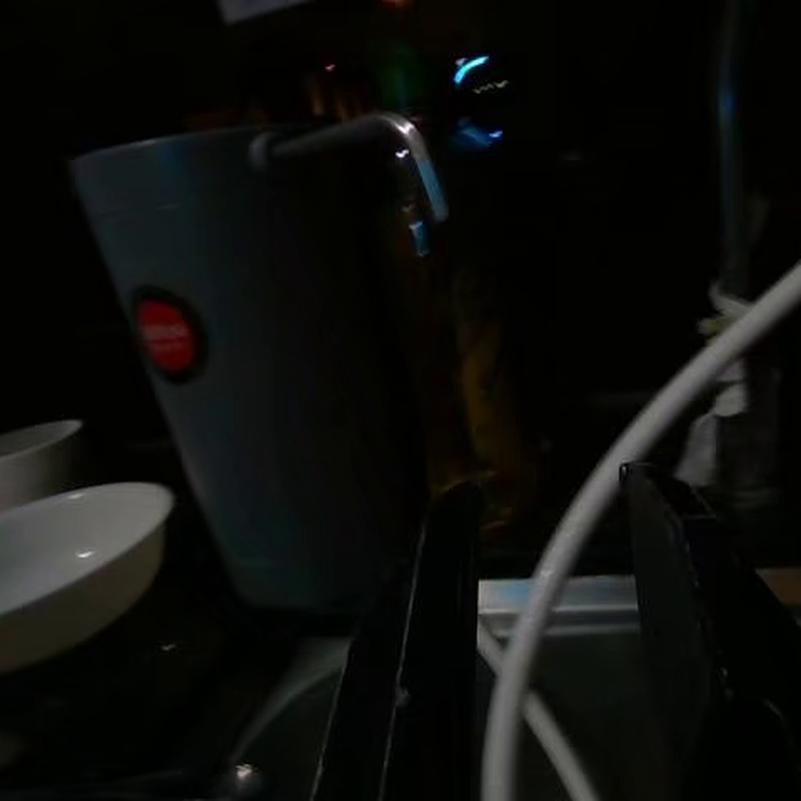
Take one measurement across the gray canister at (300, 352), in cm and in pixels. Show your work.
Real span ≈ 12.1 cm
Opposite edges: (162, 405), (390, 319)
Span in the image = √((390 - 162)² + (405 - 319)²) = 244 px
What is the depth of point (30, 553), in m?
0.419
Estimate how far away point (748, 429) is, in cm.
34.5
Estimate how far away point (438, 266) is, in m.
0.353
